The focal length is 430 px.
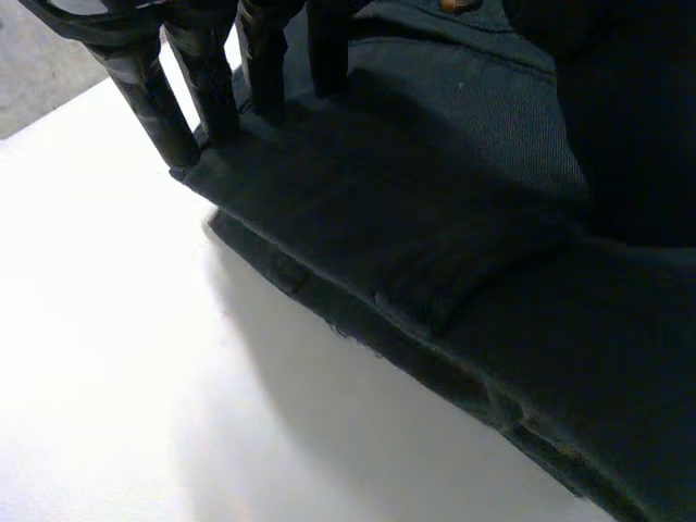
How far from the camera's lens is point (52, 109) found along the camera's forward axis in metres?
0.568

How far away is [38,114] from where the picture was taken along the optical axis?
564 millimetres

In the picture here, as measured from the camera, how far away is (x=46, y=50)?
21.16 inches

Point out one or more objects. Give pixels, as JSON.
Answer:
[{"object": "shorts", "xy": [435, 216]}]
